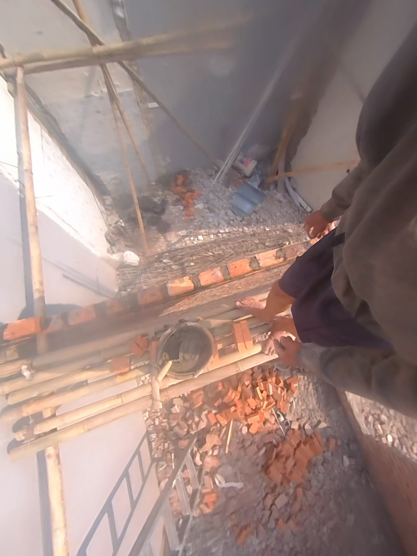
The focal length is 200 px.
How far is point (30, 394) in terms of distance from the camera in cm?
101.5

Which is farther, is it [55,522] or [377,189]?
[55,522]

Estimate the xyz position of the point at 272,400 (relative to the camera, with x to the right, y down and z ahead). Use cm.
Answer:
(76.7, 147.8, 244.7)

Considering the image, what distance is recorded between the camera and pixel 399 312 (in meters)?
0.26

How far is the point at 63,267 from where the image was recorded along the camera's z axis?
6.252 feet

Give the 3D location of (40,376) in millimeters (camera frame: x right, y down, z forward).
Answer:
(-857, 502, 1037)

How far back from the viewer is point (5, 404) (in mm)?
990

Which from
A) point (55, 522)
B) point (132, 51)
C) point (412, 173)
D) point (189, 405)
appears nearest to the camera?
point (412, 173)

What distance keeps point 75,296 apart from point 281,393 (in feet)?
8.47

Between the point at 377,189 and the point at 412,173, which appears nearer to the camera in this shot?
the point at 412,173

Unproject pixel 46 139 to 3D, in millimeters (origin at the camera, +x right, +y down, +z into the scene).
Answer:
(-1631, -1395, 2044)

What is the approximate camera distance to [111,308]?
111.3 centimetres

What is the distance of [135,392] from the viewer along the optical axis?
3.571 ft

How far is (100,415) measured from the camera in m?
1.03

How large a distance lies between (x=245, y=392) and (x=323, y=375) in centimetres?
234.2

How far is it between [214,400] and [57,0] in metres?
3.61

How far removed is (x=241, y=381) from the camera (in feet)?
8.48

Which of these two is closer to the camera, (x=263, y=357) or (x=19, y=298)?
(x=263, y=357)

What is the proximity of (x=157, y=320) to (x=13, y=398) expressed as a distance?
909mm

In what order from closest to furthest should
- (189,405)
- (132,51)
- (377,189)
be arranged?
(377,189) < (132,51) < (189,405)

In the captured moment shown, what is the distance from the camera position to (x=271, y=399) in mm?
2449

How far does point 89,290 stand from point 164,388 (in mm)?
1639

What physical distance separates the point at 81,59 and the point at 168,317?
95.30 inches
